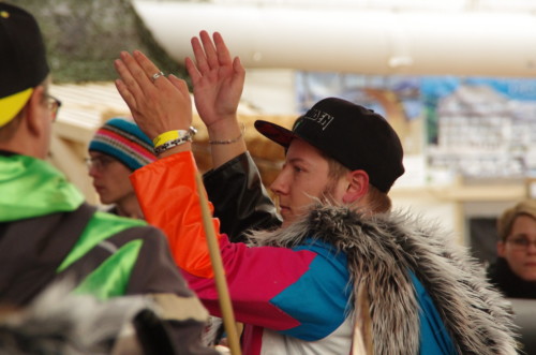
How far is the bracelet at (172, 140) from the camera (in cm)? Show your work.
Edge pixels: (153, 147), (196, 129)
True span ≈ 8.7 cm
Apparent span = √((196 - 153)² + (147 - 129)²) = 47 px
Focal length ≈ 4410 px
Depth = focal length · true span / apparent span = 4410 · 8.7 / 47 = 816.3 cm
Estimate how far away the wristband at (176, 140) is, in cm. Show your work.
Edge pixels: (153, 147), (196, 129)
True span ≈ 8.7 cm
Apparent span = √((196 - 153)² + (147 - 129)²) = 47 px
Depth = focal length · true span / apparent span = 4410 · 8.7 / 47 = 816.3 cm
